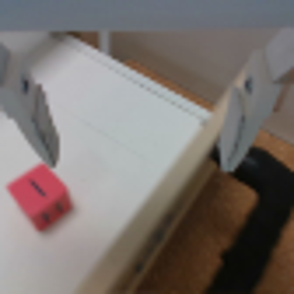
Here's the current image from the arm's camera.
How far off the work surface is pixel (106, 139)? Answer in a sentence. Relative to the work surface, the height of pixel (106, 139) is 0.0cm.
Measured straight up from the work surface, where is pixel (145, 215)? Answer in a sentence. Relative to the work surface, the height of pixel (145, 215) is 6.3cm.
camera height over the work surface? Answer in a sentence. The lens's height over the work surface is 29.7cm.
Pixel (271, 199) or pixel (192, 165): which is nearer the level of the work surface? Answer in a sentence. The one that's lower is pixel (271, 199).
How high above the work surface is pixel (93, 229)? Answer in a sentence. Measured up from the work surface, pixel (93, 229) is at 0.0cm.
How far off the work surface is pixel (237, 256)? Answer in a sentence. Relative to the work surface, the height of pixel (237, 256) is 4.2cm.
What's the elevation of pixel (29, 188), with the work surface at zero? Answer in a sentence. Relative to the work surface, the height of pixel (29, 188) is 3.4cm.
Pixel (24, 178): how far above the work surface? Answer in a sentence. Pixel (24, 178) is 3.5cm above the work surface.
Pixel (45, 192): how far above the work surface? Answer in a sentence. Relative to the work surface, the height of pixel (45, 192) is 3.4cm.
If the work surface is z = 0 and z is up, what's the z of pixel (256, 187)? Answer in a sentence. Relative to the work surface, the height of pixel (256, 187) is 3.5cm.
